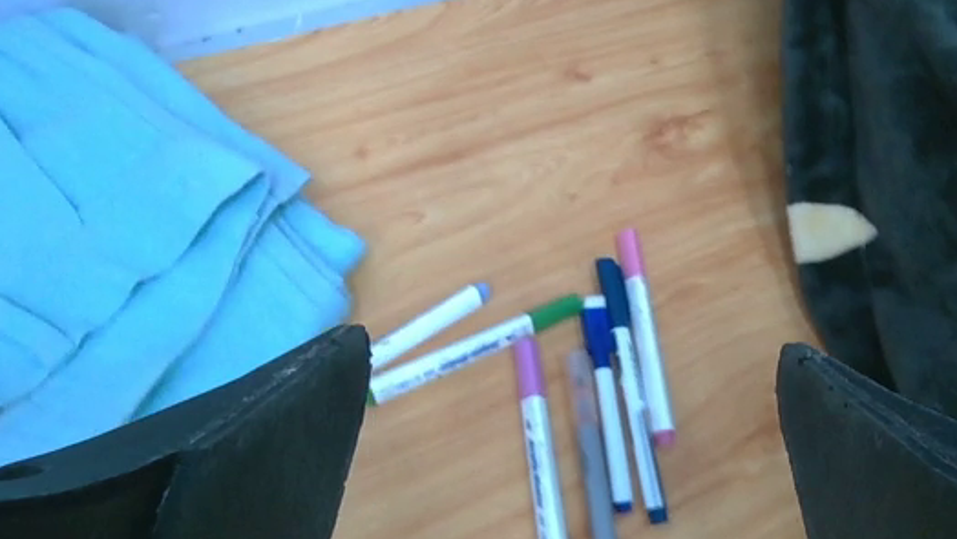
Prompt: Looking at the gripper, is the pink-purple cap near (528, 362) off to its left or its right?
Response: Left

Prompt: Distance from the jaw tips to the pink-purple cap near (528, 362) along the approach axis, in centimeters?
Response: About 11.0 centimeters

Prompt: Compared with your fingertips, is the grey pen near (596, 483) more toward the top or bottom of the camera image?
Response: Bottom

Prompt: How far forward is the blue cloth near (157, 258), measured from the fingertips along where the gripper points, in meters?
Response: About 0.122 meters

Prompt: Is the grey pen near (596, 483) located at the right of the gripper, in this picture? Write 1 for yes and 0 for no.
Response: 1

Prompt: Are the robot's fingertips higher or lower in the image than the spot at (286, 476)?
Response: Higher

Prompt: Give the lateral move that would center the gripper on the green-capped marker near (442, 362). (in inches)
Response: 2.6 inches left

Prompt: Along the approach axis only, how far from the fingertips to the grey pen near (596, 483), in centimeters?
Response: About 5.6 centimeters

